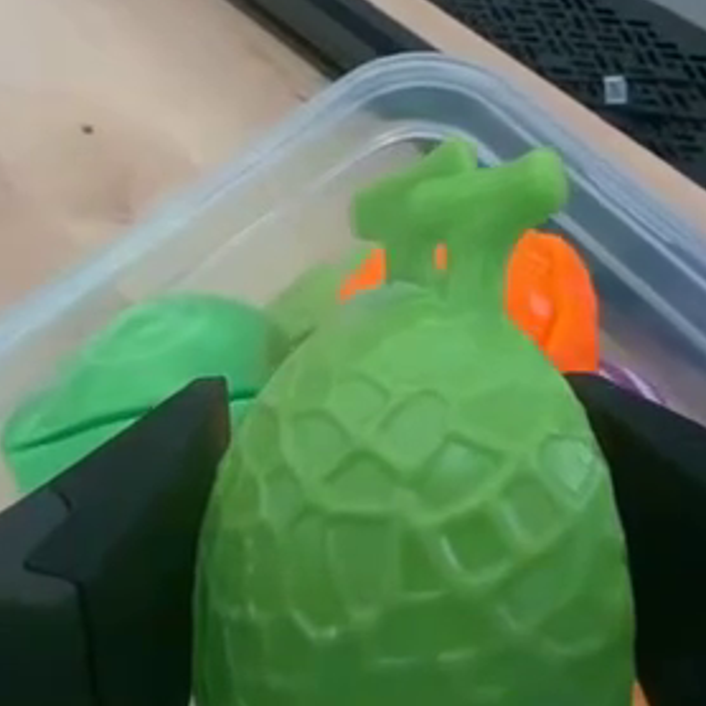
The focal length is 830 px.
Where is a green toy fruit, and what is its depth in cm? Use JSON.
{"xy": [412, 580], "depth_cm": 6.6}
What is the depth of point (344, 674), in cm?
6.6
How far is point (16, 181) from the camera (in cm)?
26.2
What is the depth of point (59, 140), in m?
0.27
